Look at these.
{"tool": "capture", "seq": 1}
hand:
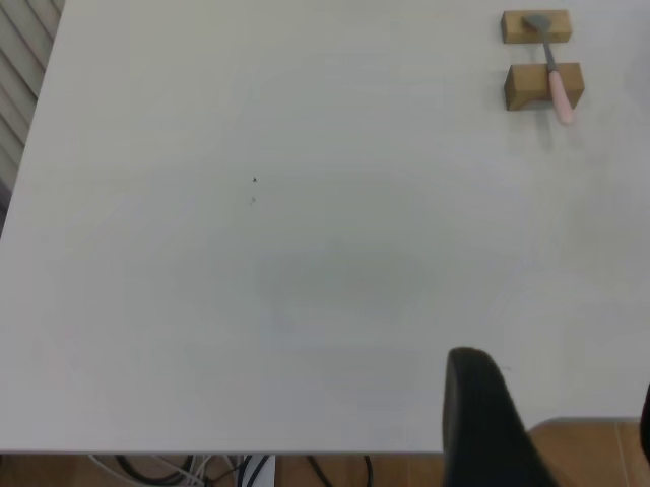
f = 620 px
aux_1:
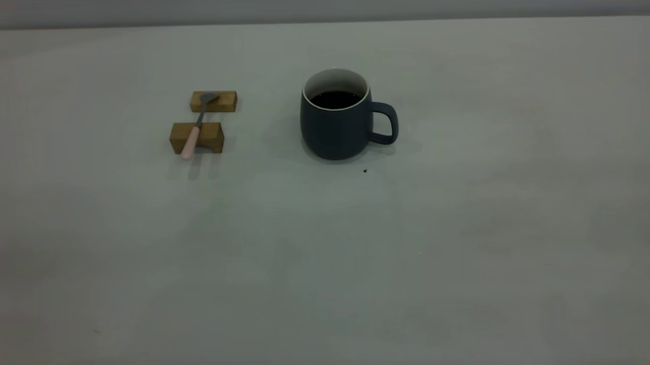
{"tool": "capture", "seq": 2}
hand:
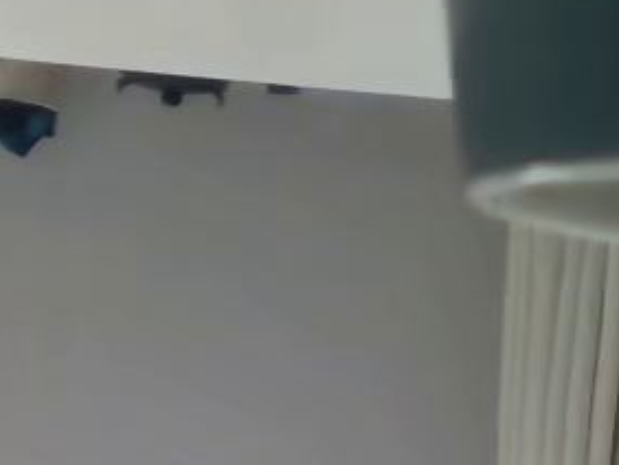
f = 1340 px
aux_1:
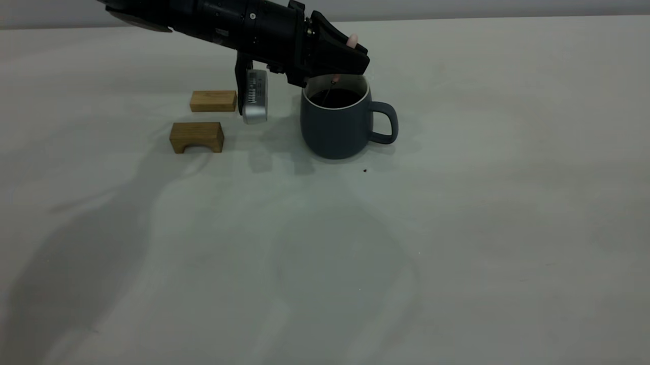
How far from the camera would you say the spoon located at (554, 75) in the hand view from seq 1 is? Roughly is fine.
I'd say 55 cm.
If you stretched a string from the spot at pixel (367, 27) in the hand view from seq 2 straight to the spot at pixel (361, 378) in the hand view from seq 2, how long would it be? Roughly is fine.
~106 cm
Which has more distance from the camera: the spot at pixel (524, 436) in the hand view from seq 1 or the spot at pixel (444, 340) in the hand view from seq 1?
The more distant is the spot at pixel (444, 340) in the hand view from seq 1.
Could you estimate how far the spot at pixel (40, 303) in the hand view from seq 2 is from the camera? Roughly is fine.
Its depth is about 153 cm.
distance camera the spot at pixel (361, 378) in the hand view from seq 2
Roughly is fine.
That's 151 cm.
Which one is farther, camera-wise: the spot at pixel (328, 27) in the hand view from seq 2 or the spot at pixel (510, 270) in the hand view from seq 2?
The spot at pixel (510, 270) in the hand view from seq 2 is further.
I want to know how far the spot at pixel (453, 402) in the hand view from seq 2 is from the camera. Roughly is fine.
Roughly 151 cm from the viewpoint.
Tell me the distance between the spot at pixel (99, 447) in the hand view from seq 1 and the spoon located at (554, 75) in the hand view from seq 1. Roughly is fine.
Looks like 48 cm.
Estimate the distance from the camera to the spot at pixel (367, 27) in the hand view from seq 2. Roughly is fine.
Roughly 49 cm.
